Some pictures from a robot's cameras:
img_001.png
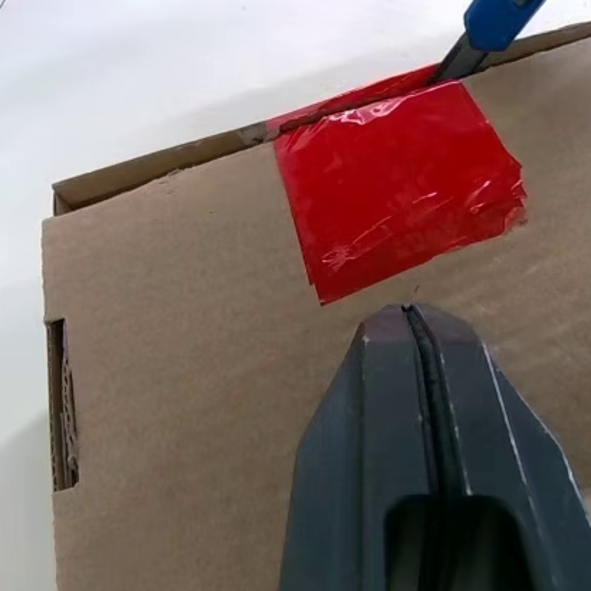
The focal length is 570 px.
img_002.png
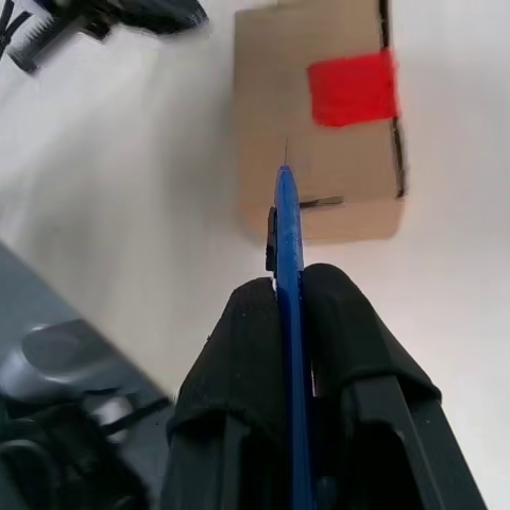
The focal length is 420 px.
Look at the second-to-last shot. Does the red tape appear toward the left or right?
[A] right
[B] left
A
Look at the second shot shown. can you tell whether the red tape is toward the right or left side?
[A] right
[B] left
A
